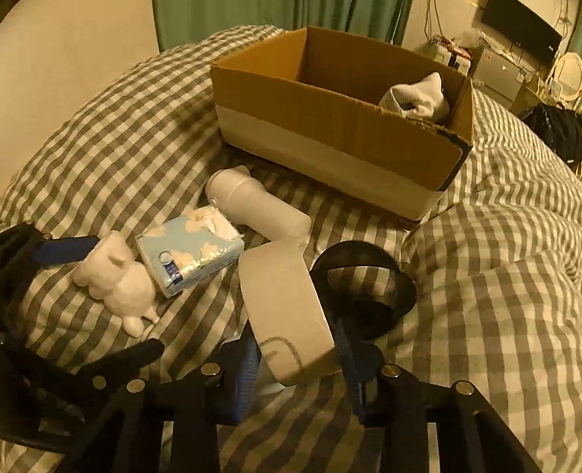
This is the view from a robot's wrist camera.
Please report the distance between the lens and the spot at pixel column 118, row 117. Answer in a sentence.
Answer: In this image, the depth of the spot at pixel column 118, row 117 is roughly 18.9 cm.
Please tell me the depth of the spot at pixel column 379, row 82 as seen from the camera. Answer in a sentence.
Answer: The camera's distance to the spot at pixel column 379, row 82 comes out to 27.4 cm.
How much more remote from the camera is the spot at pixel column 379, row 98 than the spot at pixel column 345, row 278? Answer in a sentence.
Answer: The distance from the camera to the spot at pixel column 379, row 98 exceeds that to the spot at pixel column 345, row 278 by 10.3 cm.
